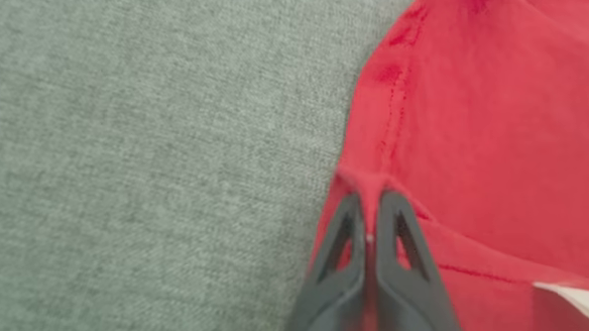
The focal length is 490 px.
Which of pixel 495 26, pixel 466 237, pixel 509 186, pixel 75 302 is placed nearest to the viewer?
pixel 75 302

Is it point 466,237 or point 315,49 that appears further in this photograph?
point 315,49

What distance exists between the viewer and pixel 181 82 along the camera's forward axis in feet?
0.44

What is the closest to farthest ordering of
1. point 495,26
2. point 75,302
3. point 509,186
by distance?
point 75,302
point 509,186
point 495,26

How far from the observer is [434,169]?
144 millimetres

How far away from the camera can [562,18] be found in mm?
193

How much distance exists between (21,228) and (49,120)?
26 mm

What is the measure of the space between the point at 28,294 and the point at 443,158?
0.11 meters

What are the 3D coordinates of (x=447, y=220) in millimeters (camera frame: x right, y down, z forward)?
(44, 16, 137)

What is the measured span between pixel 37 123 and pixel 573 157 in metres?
0.16

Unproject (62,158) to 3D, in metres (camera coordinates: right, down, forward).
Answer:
(-0.052, -0.001, 0.118)

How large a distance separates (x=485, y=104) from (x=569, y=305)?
7.2 cm

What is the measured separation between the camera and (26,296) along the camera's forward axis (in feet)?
0.34

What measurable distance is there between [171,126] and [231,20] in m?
0.04

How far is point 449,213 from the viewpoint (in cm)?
13.8

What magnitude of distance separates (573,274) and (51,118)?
149 millimetres

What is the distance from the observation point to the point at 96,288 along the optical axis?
107mm

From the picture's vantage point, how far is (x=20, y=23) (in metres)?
0.13

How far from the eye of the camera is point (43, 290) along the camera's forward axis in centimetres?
10.5

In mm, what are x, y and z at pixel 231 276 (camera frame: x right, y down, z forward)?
(-14, 26, 115)

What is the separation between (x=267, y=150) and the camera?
0.434ft

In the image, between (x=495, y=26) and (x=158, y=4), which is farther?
(x=495, y=26)

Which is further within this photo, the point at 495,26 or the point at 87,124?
the point at 495,26
